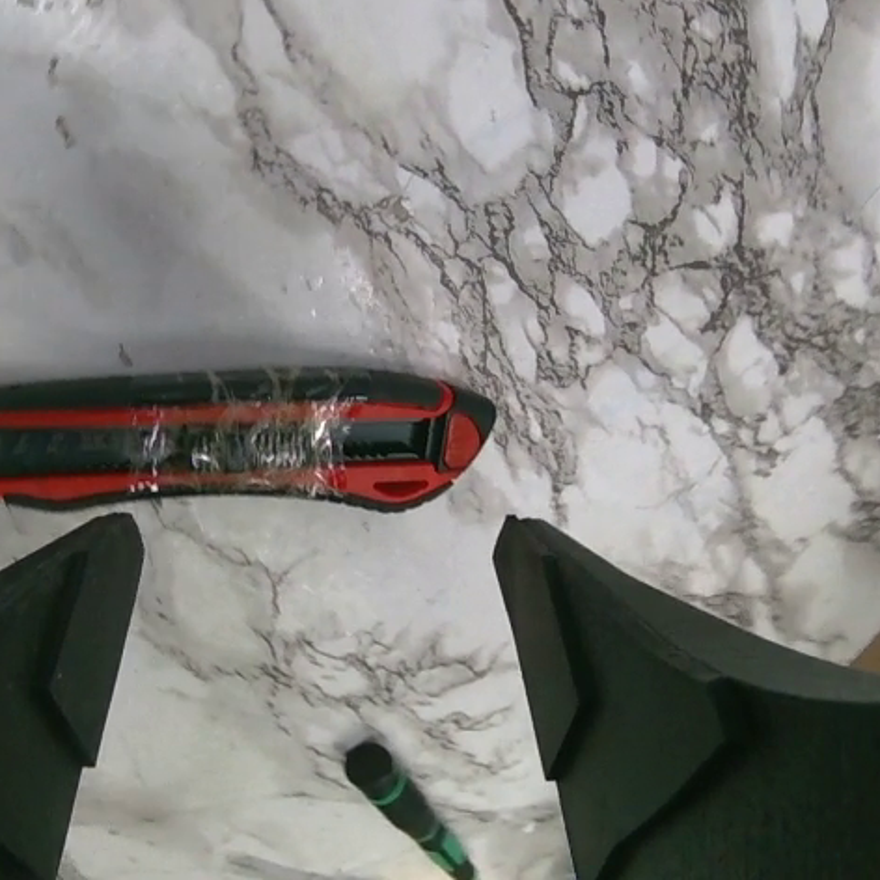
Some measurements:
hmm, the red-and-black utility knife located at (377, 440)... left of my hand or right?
right
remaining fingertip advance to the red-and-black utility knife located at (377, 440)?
about 0.047 metres
